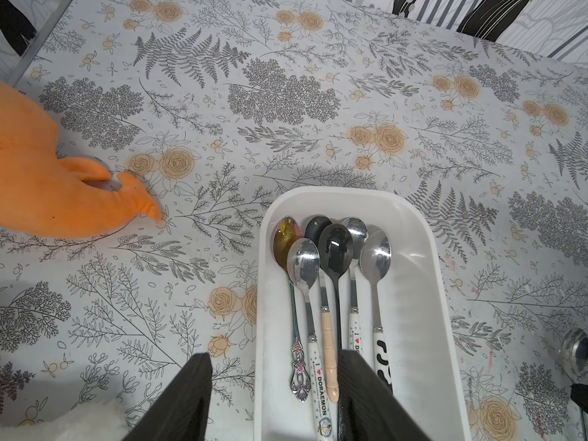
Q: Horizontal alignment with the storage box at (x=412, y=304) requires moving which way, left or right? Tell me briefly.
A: Right!
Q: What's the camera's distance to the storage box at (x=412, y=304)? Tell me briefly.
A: 256 mm, roughly.
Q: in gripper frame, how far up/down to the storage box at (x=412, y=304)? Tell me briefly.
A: Go 100 mm down.
